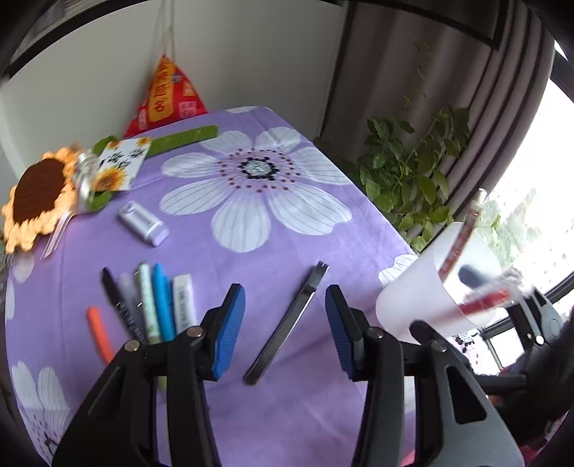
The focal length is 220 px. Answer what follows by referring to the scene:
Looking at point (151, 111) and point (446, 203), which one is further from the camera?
point (446, 203)

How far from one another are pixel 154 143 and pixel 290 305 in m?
0.291

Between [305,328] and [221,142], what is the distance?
0.283m

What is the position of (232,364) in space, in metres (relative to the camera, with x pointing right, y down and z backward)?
(-0.042, 0.099, -0.144)

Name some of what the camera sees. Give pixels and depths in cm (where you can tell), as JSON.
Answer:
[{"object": "red pouch", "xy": [168, 93], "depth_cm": 33.6}, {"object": "crochet sunflower", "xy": [36, 198]}, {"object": "plant", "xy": [412, 172]}, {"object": "white eraser", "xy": [184, 304], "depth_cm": 15.7}, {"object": "white correction tape", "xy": [143, 223], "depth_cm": 19.2}, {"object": "orange marker", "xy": [99, 334]}]

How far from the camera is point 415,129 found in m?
0.507

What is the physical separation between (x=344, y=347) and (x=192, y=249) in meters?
0.170

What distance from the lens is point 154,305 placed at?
0.153 metres

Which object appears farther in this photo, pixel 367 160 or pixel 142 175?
pixel 367 160

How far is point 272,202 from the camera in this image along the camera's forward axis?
0.247m

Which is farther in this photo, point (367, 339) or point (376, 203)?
point (376, 203)

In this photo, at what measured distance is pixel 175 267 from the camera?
0.608ft

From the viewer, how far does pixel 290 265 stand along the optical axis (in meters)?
0.202

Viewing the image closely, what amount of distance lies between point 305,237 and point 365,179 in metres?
0.278

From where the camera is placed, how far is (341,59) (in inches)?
23.38

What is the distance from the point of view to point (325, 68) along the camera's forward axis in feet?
1.955

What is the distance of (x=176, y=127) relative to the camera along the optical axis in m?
0.324

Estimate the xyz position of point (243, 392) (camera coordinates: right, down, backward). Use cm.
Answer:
(-3.3, 11.7, -13.2)
